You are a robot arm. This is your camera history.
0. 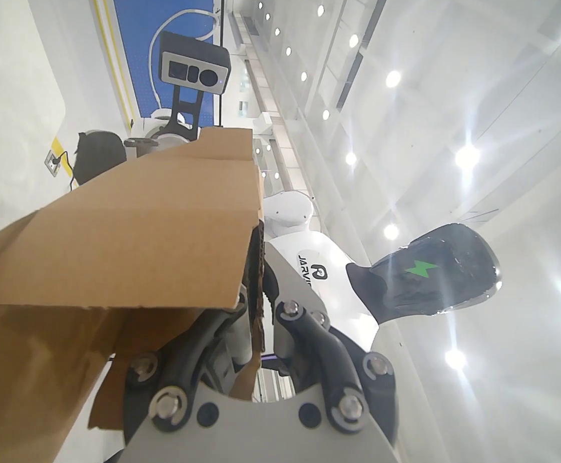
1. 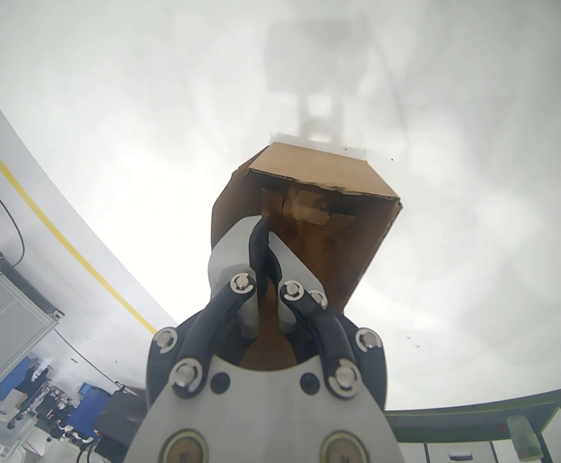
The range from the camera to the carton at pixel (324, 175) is 13 cm.
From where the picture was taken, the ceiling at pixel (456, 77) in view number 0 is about 364 cm away.
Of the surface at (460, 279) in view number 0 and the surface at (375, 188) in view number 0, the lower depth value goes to the surface at (460, 279) in view number 0.
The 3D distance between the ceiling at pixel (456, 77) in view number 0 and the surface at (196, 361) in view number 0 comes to 500 cm.
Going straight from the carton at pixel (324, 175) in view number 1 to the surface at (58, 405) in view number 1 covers 647 cm.
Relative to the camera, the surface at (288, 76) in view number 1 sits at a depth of 15 cm.
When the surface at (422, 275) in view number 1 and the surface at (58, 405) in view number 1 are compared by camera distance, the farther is the surface at (58, 405) in view number 1.
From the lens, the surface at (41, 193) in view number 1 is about 121 cm away.
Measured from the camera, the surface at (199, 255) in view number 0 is 7 cm away.
